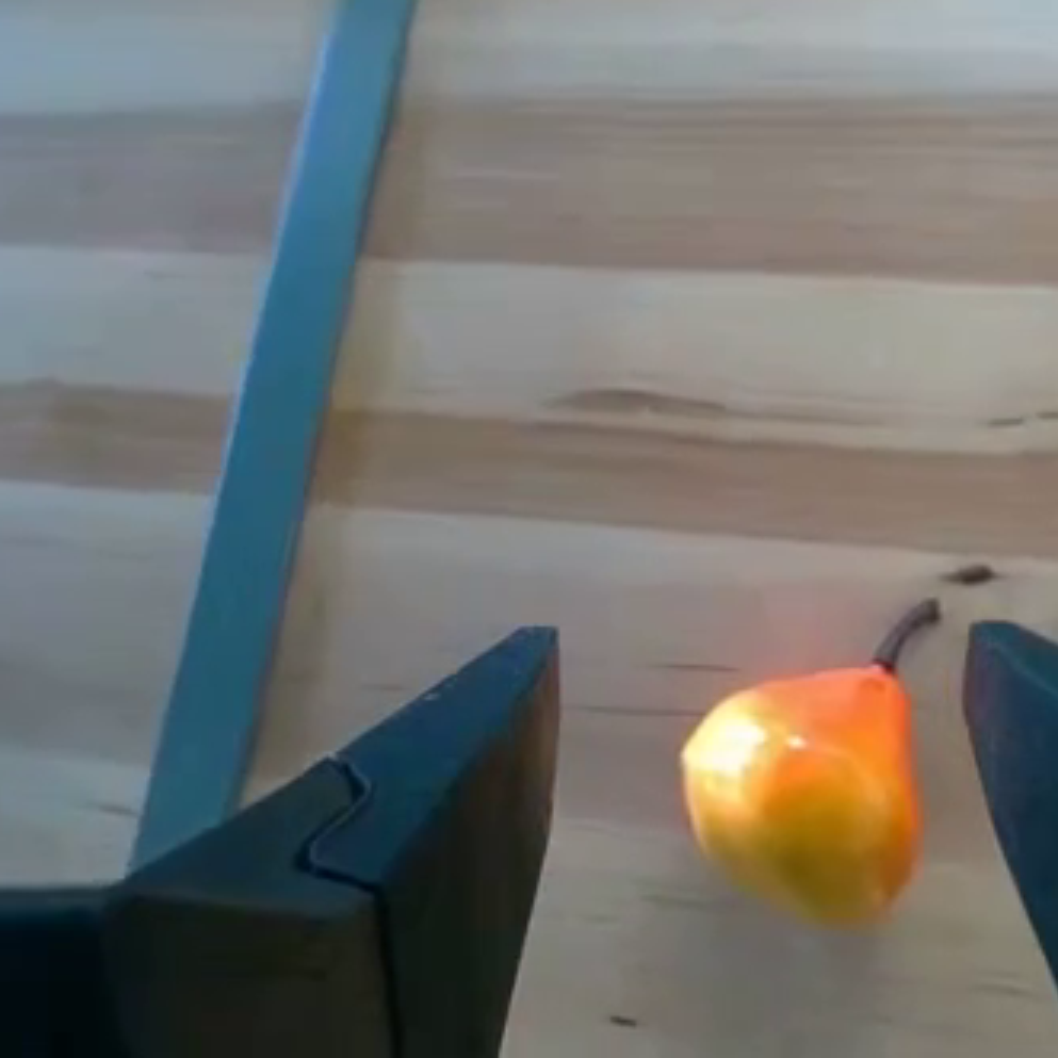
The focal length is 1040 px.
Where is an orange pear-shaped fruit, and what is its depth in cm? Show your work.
Location: (800, 791)
Opposite edges: (789, 679), (814, 917)
Apparent size = sqrt((814 - 789)**2 + (917 - 679)**2) = 239 px
Actual size ~ 2.8 cm
Depth = focal length * actual size / apparent size = 1040 * 2.8 / 239 = 12.2 cm
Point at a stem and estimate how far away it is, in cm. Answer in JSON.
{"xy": [922, 615], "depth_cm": 14.9}
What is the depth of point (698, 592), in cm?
15.3
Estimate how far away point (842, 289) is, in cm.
16.3
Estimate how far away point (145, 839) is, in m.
0.15
